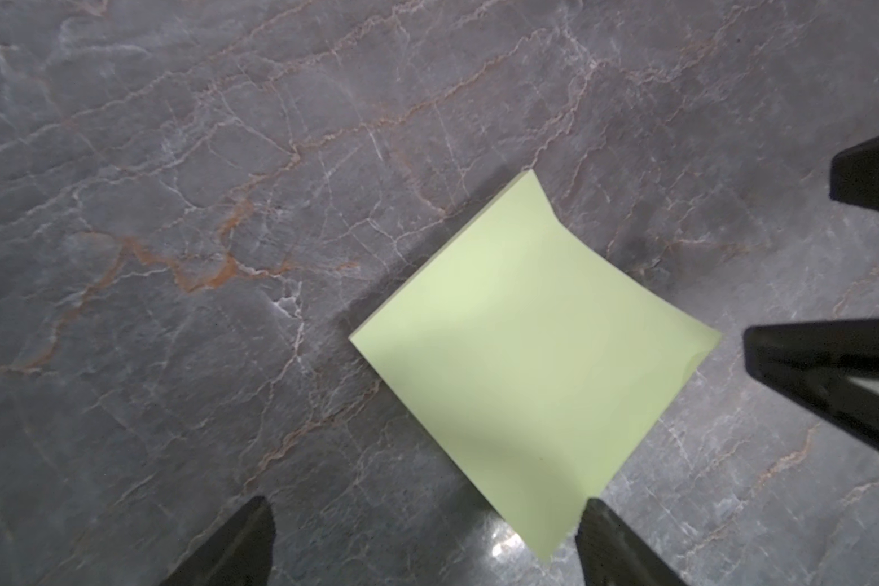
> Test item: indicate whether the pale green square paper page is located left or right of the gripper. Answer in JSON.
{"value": "right"}
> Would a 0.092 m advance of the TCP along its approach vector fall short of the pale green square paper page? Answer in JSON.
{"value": false}
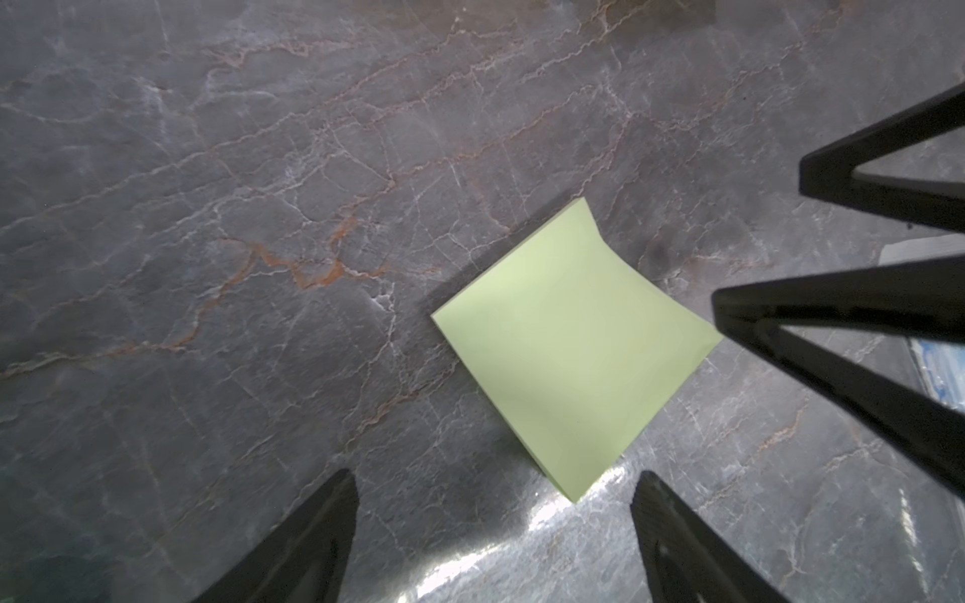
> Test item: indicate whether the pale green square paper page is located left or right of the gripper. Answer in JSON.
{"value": "right"}
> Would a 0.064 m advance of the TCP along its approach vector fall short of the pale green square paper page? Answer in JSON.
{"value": false}
